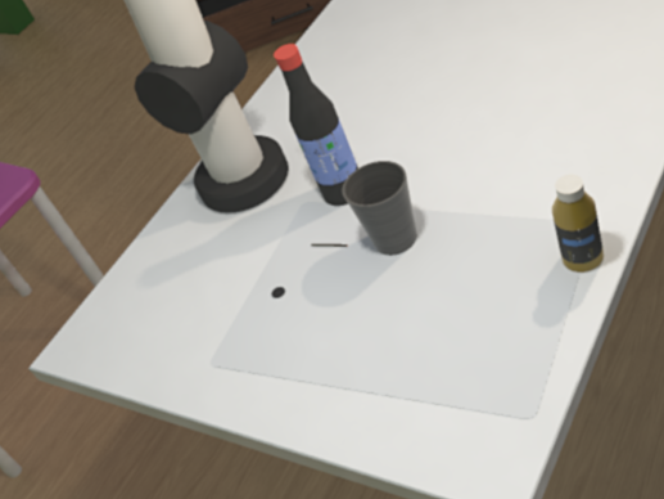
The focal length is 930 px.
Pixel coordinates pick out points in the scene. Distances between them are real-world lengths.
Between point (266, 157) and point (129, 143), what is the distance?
1441mm

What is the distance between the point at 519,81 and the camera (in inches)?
52.07

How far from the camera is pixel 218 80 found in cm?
120.1

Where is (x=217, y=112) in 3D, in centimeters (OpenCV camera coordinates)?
(-14.9, -17.9, 123.2)

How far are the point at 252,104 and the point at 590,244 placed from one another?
0.672 metres

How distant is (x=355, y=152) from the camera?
1.327 metres

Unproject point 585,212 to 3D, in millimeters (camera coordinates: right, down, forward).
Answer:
(271, -39, 985)

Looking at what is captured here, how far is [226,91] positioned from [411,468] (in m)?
0.554

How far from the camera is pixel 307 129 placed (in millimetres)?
1164

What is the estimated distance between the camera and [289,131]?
141.2 centimetres

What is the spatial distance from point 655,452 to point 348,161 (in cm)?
74.6

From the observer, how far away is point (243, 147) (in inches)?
50.48

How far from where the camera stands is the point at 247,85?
269.6 cm

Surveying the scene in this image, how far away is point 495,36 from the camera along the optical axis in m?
1.419

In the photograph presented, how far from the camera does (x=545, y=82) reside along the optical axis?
4.273 ft

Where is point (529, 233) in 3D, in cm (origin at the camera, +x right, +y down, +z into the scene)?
(23.8, -1.9, 111.0)
